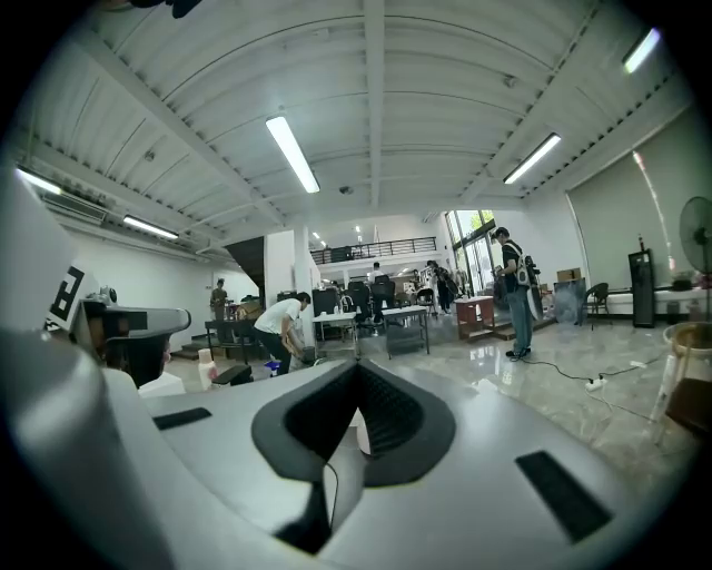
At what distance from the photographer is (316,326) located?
3.265 metres

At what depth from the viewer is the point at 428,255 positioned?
5.347 metres

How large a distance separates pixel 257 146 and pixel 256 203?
3.470 feet

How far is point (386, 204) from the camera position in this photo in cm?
330.2

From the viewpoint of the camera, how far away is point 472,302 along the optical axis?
2.789m

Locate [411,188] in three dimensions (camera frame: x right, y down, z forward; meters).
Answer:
(0.991, -1.713, 2.890)

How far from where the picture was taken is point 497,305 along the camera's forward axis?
390.1 centimetres

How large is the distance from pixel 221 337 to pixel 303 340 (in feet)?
6.524

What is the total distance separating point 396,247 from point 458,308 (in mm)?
2981

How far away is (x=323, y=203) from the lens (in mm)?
3142

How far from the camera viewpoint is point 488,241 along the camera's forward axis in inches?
175.11

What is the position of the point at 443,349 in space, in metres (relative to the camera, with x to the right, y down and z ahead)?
(1.524, 1.262, 2.718)

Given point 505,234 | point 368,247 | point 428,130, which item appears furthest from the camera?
point 368,247

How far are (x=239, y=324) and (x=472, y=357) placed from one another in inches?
162.55

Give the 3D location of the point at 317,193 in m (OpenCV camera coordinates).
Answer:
(-0.737, -1.540, 2.777)

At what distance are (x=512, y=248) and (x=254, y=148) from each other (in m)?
3.626

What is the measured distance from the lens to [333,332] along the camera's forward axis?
3.307m

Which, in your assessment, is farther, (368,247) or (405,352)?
(368,247)

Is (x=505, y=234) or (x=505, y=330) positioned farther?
(x=505, y=330)

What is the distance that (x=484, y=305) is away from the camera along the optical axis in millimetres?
2762

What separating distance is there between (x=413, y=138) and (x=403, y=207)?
1594mm

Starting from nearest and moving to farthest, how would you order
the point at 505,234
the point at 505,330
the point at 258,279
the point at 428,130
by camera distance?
the point at 428,130
the point at 505,234
the point at 505,330
the point at 258,279

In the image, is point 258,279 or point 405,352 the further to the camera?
point 258,279
